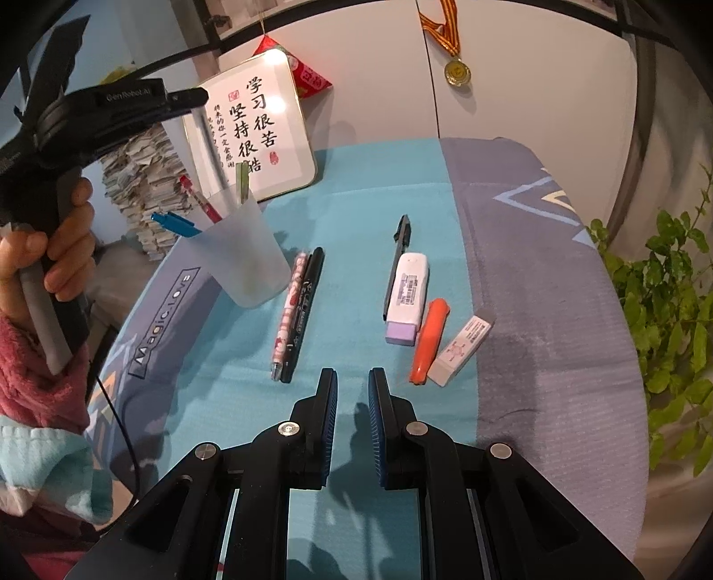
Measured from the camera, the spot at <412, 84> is 453 mm away.
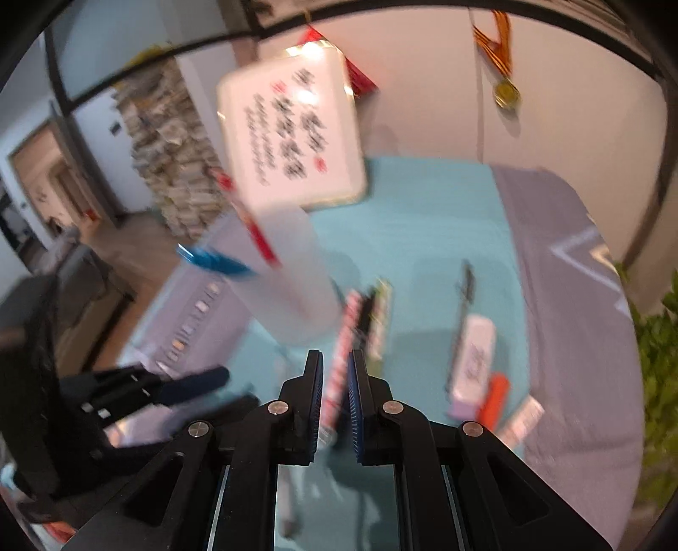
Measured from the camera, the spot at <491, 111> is 387 mm away.
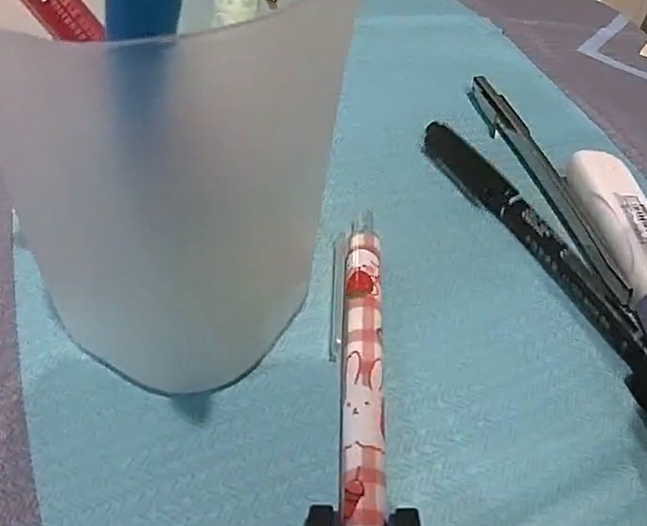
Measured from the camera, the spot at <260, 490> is 123 mm away.
